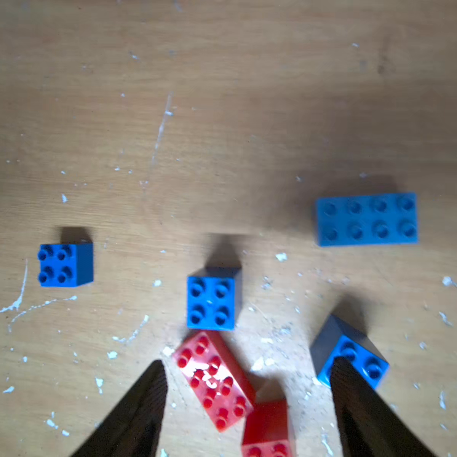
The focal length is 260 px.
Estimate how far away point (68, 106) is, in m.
0.218
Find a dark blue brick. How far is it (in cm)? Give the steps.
Pixel: (365, 219)
Edges: (317, 221), (416, 218)
Span in the image = √((416 - 317)² + (221 - 218)²) = 99 px
Actual span ≈ 6.3 cm
Depth = focal length · actual span / span in the image = 260 · 6.3 / 99 = 16.5 cm
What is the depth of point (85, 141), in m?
0.216
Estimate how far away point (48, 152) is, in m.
0.221
